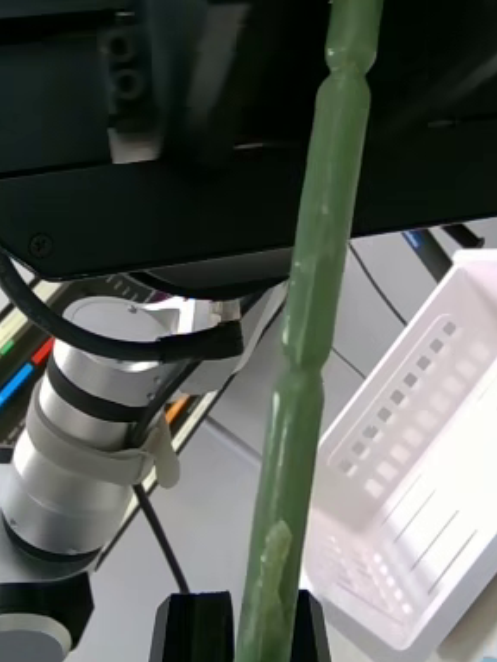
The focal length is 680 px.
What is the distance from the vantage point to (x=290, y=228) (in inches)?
4.74

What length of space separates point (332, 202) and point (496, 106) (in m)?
0.07

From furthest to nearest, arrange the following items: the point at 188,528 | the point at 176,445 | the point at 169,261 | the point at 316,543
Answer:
the point at 188,528, the point at 176,445, the point at 316,543, the point at 169,261

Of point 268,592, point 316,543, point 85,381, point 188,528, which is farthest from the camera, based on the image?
point 188,528

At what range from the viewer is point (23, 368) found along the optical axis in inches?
73.87

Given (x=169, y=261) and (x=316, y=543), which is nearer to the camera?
(x=169, y=261)

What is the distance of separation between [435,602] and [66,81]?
21.46 inches

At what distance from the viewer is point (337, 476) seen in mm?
807

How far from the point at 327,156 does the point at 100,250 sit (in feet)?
0.17

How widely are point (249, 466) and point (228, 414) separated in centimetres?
23.8

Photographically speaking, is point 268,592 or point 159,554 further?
point 159,554

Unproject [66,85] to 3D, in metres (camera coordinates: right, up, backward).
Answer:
(-0.032, 0.043, -0.114)

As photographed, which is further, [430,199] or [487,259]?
[487,259]

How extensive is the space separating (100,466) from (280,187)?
26.1cm

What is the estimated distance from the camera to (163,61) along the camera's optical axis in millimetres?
100

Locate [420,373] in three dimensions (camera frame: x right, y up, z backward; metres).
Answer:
(0.199, -0.048, -0.802)

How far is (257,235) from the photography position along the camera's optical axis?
0.12 metres

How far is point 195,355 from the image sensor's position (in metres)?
0.22

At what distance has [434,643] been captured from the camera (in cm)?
55.8

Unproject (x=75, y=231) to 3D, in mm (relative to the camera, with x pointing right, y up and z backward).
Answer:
(-30, 17, -115)

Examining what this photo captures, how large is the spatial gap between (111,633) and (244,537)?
594 millimetres

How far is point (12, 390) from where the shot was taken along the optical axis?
1850mm

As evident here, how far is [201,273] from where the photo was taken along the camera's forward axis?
176 millimetres
